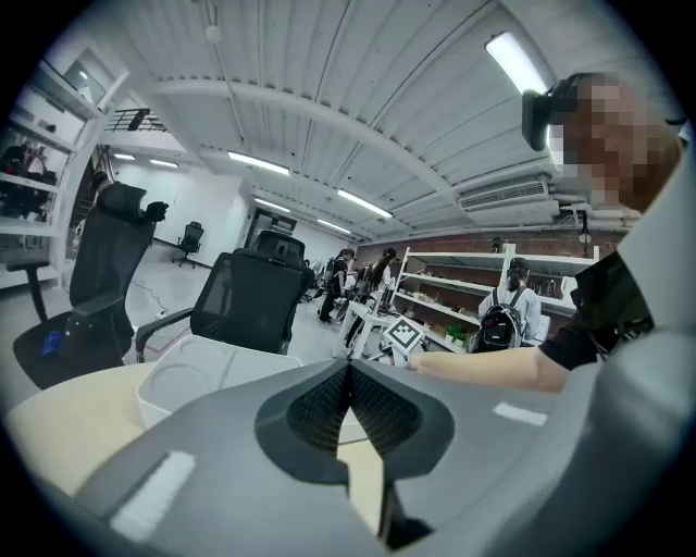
Along the camera's viewing axis, the point at 425,292 is 327 centimetres out.
Measured from the camera, the point at 219,146 is 243 centimetres away.
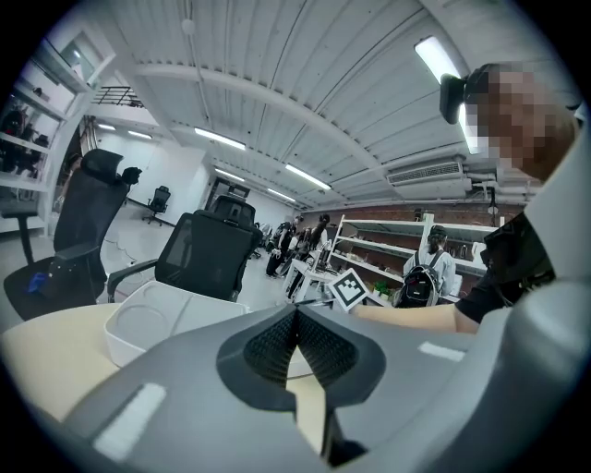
Along the camera's viewing axis, the point at 218,180 is 459 centimetres out.
Measured from the camera, the point at 194,151 is 357 centimetres away.
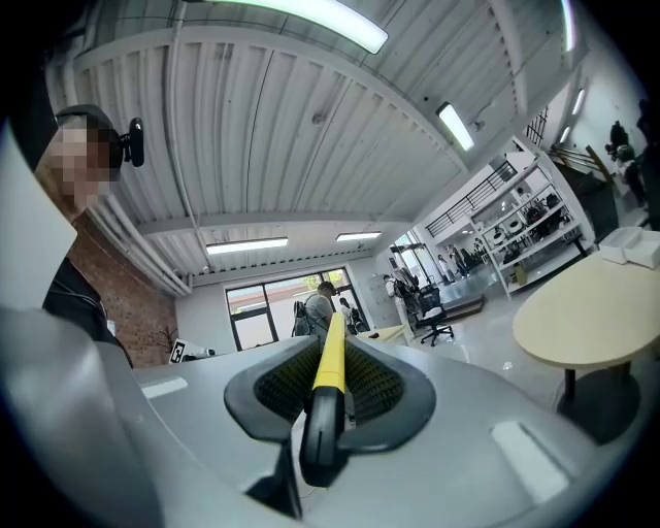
Along the camera's viewing axis, the point at 432,200 is 352 centimetres out.
Measured from the camera, the point at 304,286 is 432 centimetres away.
